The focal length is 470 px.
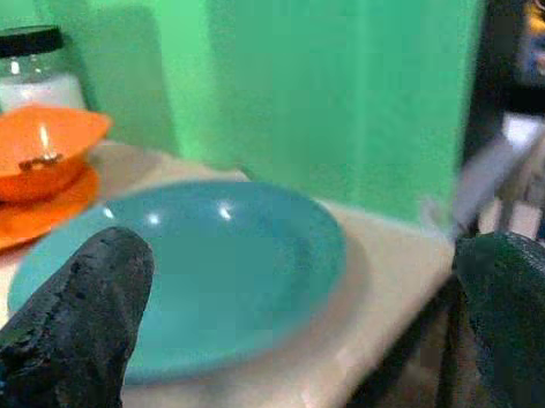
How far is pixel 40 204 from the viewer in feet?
1.52

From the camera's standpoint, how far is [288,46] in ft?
1.32

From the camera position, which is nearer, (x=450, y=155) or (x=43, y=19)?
(x=450, y=155)

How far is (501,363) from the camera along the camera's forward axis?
8.1cm

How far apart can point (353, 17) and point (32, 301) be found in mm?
339

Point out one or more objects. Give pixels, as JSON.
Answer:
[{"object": "glass jar", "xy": [30, 67]}, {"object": "teal plate", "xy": [192, 271]}, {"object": "orange bowl", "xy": [17, 148]}]

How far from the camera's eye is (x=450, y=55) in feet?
1.04

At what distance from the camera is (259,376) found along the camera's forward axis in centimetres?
25.6

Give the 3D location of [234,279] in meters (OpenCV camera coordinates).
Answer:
(-0.026, 0.053, 0.325)

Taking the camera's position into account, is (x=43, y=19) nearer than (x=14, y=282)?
No

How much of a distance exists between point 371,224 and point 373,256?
1.85 inches

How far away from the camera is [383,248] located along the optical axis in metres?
0.36

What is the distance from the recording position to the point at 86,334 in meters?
0.07

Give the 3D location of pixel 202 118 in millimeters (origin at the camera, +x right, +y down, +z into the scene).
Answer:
(-76, -94, 512)

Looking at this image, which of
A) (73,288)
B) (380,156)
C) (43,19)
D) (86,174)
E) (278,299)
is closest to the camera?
(73,288)

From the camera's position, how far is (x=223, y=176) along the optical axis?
0.50 meters

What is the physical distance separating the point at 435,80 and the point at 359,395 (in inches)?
8.61

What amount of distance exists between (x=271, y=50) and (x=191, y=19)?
0.11 metres
